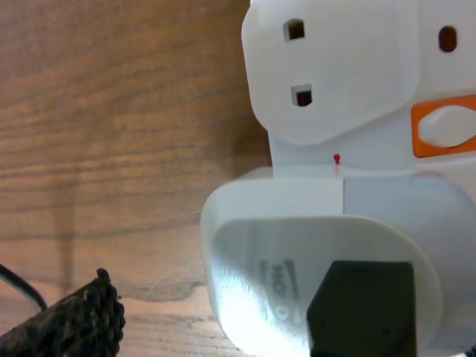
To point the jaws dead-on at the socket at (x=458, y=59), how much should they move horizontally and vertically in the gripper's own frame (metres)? right by 0.051 m / up by 0.064 m
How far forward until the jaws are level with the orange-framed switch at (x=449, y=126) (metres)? 0.015 m
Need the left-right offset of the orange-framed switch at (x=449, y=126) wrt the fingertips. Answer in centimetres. right by 5.1 cm
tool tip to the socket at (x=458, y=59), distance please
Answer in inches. 3.3 in
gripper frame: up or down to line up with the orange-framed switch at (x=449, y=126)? up
